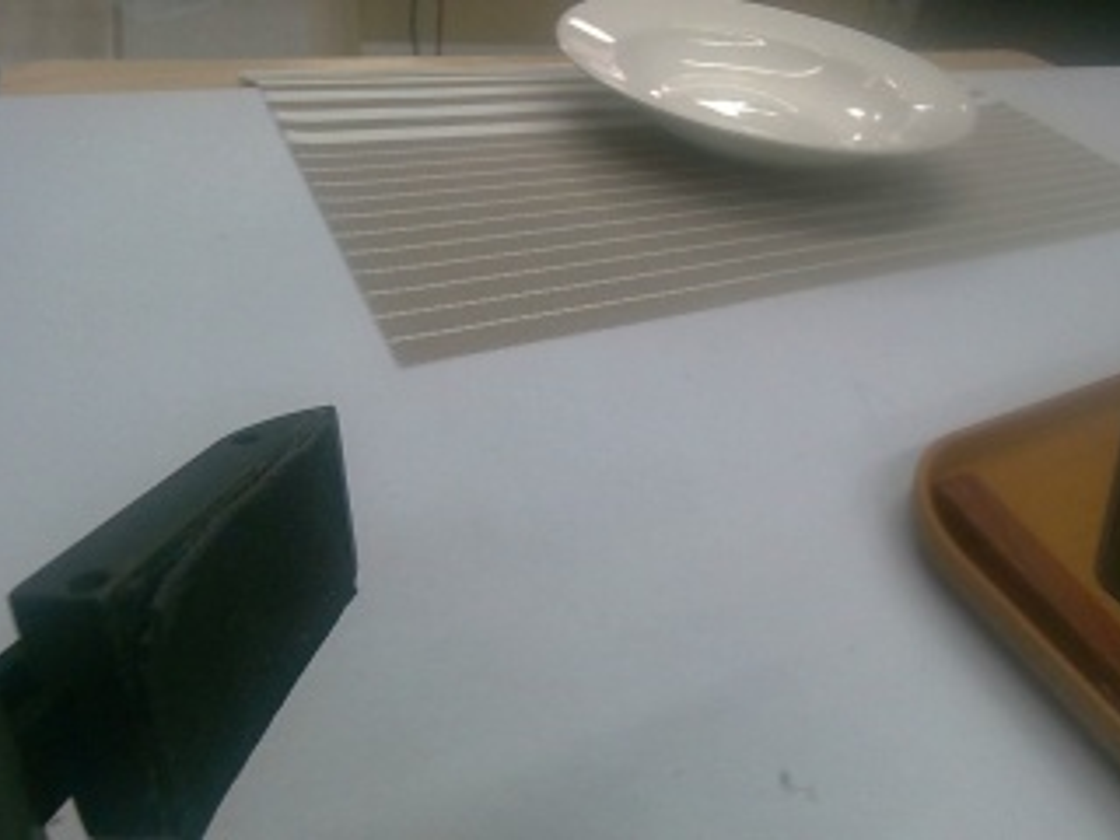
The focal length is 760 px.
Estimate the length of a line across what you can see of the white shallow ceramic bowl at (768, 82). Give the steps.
True size: about 20.3 cm
Edges: (559, 35), (969, 123)
Size in pixels = sqrt((969 - 559)^2 + (123 - 35)^2) = 419 px
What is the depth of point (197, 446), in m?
0.19
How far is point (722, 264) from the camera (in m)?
0.29
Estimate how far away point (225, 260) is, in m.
0.25
